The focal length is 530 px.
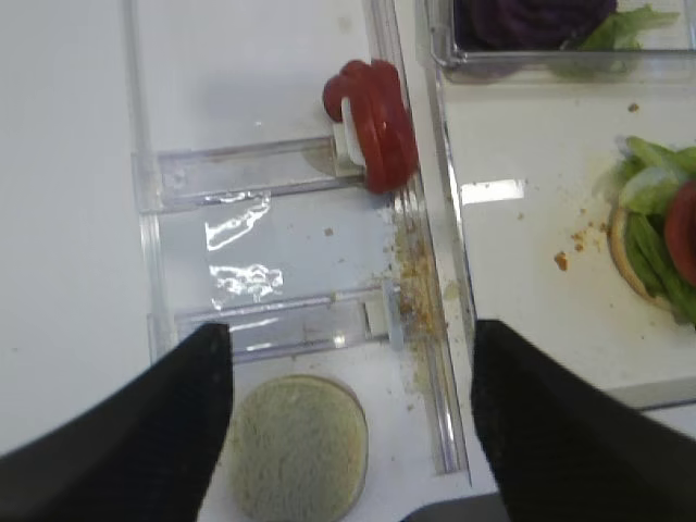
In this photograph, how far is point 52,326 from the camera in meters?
0.336

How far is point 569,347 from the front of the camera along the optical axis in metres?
0.346

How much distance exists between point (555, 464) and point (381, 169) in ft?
0.791

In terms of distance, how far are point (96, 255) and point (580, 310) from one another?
314 millimetres

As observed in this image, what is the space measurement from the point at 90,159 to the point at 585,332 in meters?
0.341

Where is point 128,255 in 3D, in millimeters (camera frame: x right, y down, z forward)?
(-141, 12, 343)

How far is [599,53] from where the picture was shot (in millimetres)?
345

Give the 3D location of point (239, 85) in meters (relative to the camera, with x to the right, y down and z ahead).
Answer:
(-0.074, -0.102, 0.361)

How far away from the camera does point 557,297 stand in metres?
0.349

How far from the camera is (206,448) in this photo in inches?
4.01

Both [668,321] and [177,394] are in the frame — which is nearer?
[177,394]

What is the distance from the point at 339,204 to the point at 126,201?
138mm

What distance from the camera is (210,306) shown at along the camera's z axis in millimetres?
342

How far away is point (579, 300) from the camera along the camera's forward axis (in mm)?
350

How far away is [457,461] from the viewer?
33.7 cm

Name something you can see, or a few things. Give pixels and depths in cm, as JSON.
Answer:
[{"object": "pale round slice", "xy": [296, 447], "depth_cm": 31.9}]
